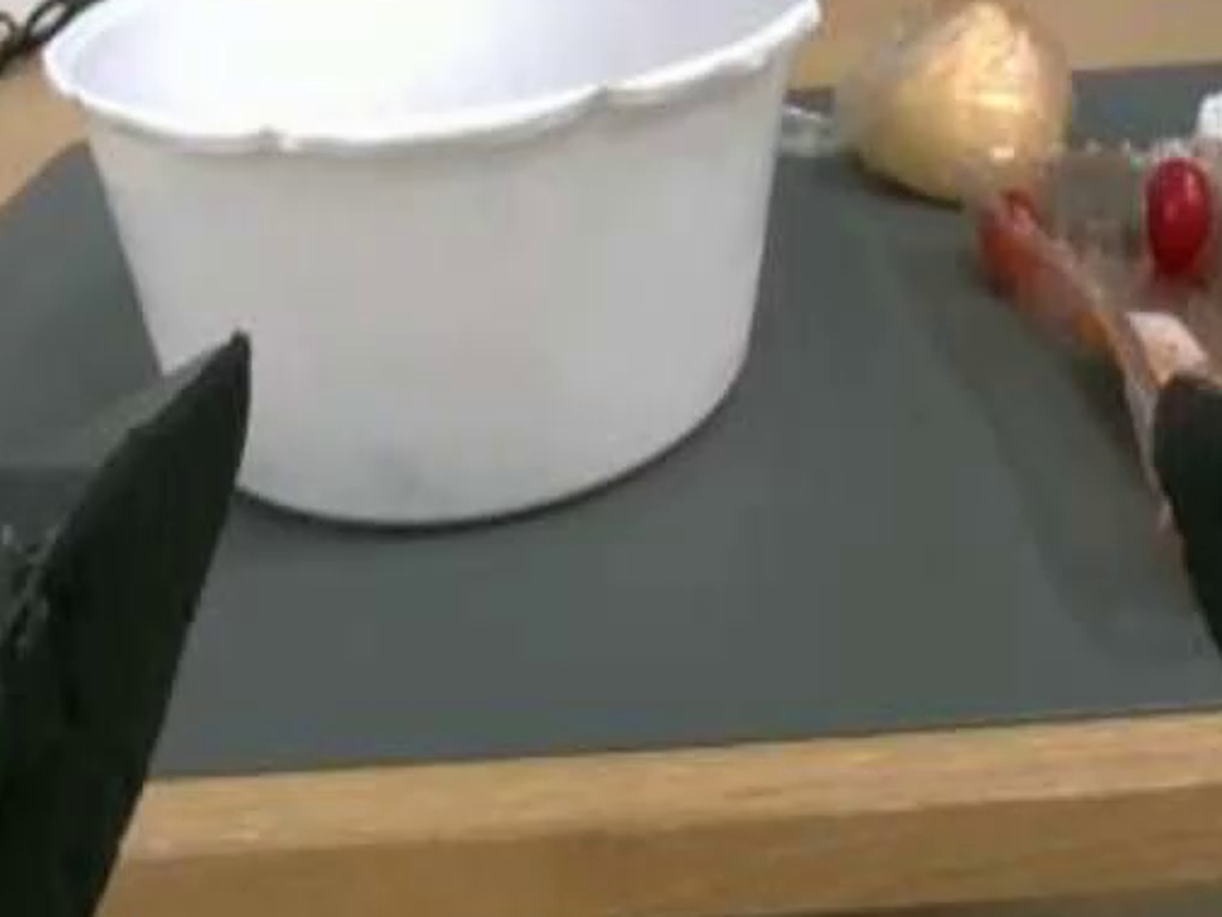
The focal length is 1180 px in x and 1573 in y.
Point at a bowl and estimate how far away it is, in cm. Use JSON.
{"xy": [451, 192], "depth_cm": 27.6}
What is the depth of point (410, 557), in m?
0.32
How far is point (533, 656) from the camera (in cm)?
28.5
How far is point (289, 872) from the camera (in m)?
0.25
